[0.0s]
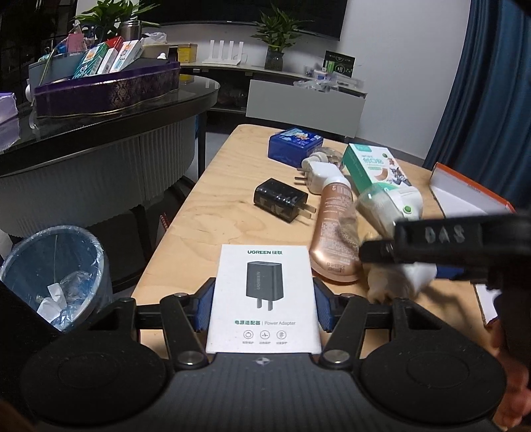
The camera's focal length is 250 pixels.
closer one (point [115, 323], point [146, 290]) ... Point [115, 323]
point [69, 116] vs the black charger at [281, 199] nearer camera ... The black charger at [281, 199]
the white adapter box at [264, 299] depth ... 5 in
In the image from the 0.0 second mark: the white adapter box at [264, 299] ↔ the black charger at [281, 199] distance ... 5 in
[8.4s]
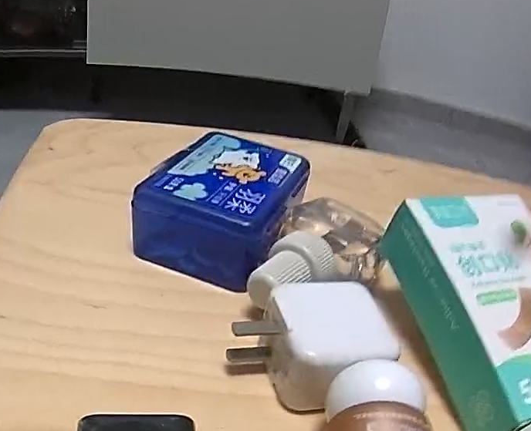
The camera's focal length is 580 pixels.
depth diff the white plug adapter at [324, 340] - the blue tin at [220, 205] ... -2 in
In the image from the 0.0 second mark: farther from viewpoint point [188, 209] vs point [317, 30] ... Point [317, 30]
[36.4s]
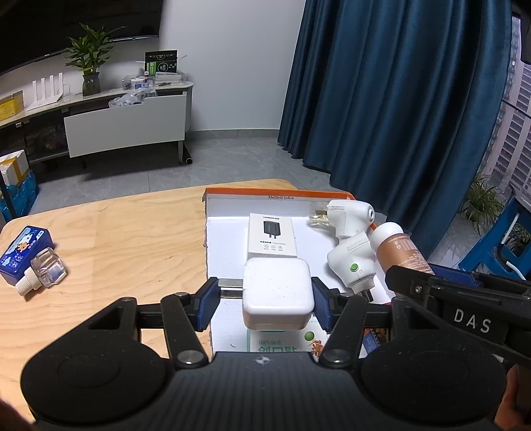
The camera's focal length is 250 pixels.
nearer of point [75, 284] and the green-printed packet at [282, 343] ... The green-printed packet at [282, 343]
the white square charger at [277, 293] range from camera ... 5 in
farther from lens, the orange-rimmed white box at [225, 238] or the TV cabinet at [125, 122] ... The TV cabinet
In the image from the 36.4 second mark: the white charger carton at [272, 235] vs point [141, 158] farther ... Point [141, 158]
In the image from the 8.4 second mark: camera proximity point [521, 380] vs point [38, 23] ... Point [521, 380]
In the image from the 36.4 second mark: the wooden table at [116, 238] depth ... 12 in
